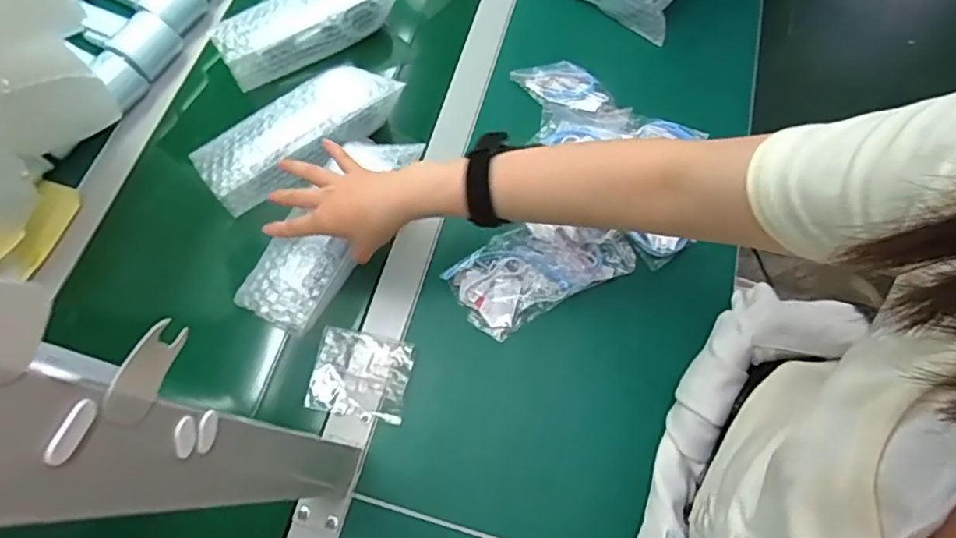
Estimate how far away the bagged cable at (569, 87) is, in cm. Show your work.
Edge pixels: (510, 79), (610, 94)
True size ≈ 11.5 cm
Size in the image = √((610 − 510)² + (94 − 79)²) = 101 px
Focal length ≈ 590 px
Distance from the camera = focal length × true size / size in the image = 590 × 11.5 / 101 = 67.2 cm
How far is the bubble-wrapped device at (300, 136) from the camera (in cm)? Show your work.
Edge pixels: (213, 195), (398, 81)
True size ≈ 22.6 cm
Size in the image = √((398 − 213)² + (195 − 81)²) = 217 px
Distance from the camera = focal length × true size / size in the image = 590 × 22.6 / 217 = 61.4 cm
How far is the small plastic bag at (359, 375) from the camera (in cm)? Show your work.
Edge pixels: (313, 366), (407, 385)
True size ≈ 8.8 cm
Size in the image = √((407 − 313)² + (385 − 366)²) = 96 px
Distance from the camera = focal length × true size / size in the image = 590 × 8.8 / 96 = 54.1 cm
